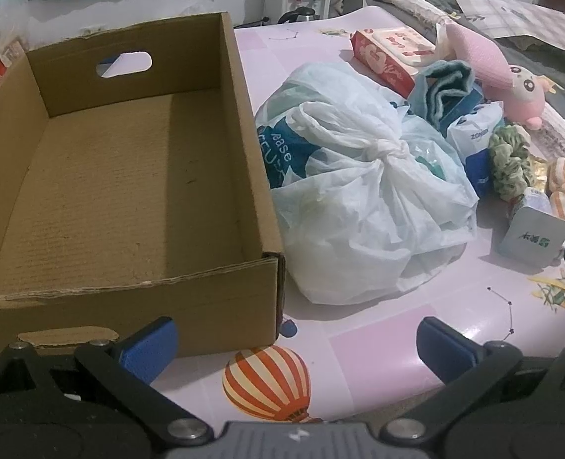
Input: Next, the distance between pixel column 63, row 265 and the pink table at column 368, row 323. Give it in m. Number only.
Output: 0.273
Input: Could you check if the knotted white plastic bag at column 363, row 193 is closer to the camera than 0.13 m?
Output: no
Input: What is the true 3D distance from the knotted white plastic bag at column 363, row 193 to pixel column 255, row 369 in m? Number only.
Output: 0.150
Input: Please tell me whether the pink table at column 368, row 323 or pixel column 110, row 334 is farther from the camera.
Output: pink table at column 368, row 323
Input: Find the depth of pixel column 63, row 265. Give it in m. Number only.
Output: 0.297
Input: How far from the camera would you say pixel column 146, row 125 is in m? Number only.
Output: 0.423
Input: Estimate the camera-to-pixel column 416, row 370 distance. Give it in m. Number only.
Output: 0.260
